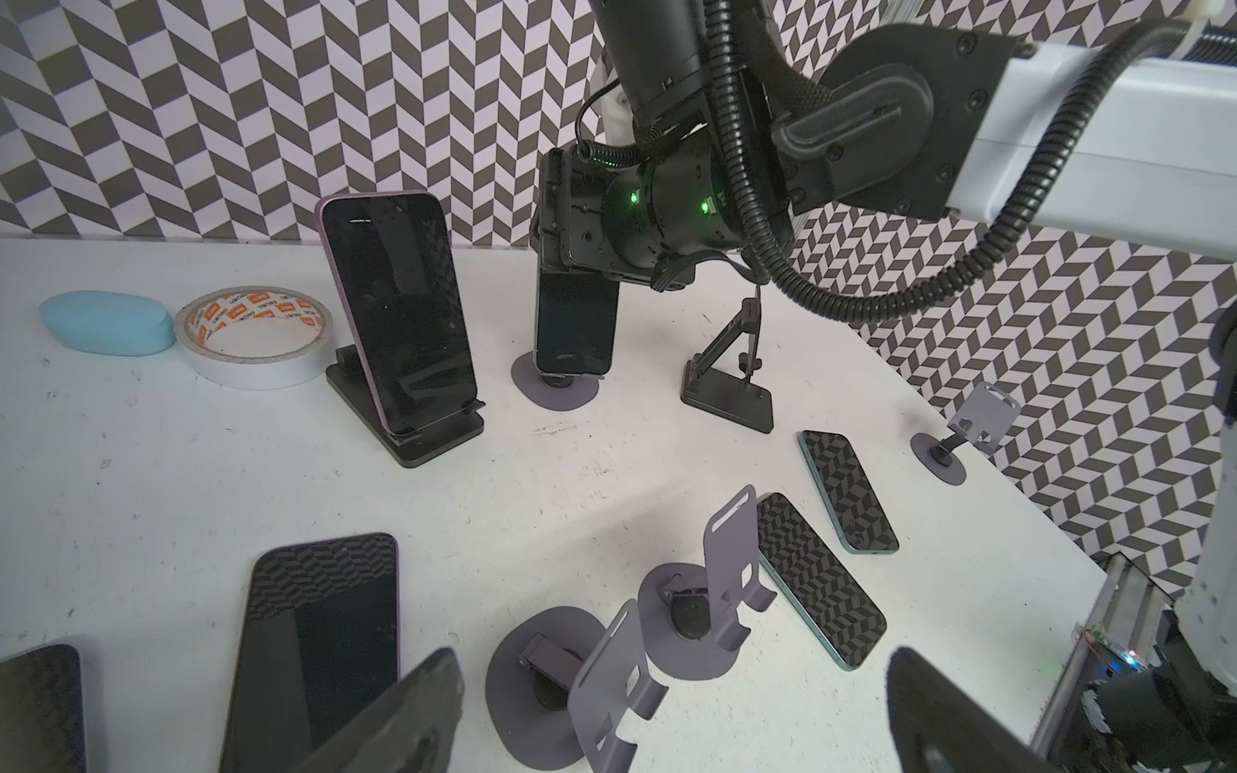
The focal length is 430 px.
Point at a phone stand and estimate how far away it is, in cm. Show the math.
Position in the image: (556, 395)
Edges: (511, 374), (591, 399)
Apparent span = sqrt((591 - 511)^2 + (399 - 374)^2) = 84 px
Real span ≈ 8.2 cm
Depth = focal length * real span / apparent span = 430 * 8.2 / 84 = 42.0 cm
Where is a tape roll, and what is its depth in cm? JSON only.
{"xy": [255, 335], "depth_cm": 35.5}
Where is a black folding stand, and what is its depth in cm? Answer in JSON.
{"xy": [730, 397], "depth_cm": 50.7}
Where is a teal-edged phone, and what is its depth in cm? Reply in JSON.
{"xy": [575, 321], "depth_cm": 38.6}
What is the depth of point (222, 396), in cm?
31.5
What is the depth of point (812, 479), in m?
0.479
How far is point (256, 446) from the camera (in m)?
0.301
